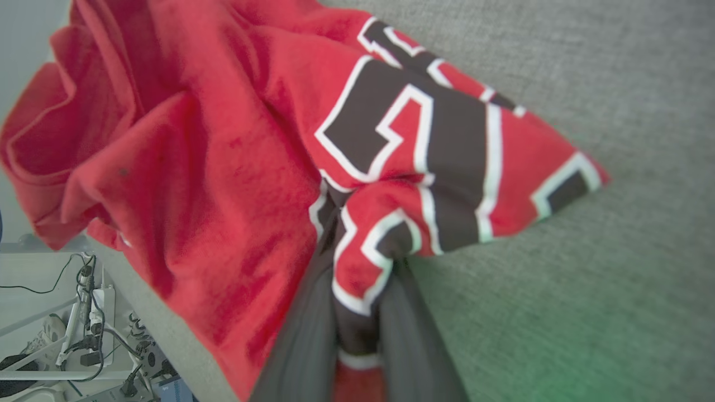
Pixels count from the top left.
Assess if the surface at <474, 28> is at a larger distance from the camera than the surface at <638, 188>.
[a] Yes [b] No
[a] Yes

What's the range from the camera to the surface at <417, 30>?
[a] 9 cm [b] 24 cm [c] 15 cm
[a] 9 cm

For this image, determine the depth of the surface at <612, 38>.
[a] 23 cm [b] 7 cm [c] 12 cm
[b] 7 cm

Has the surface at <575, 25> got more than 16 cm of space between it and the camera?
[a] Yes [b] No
[b] No

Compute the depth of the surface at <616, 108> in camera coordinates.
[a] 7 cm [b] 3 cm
[a] 7 cm

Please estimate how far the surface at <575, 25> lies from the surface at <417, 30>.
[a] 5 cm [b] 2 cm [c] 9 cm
[a] 5 cm

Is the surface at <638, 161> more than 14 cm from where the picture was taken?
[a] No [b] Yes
[a] No

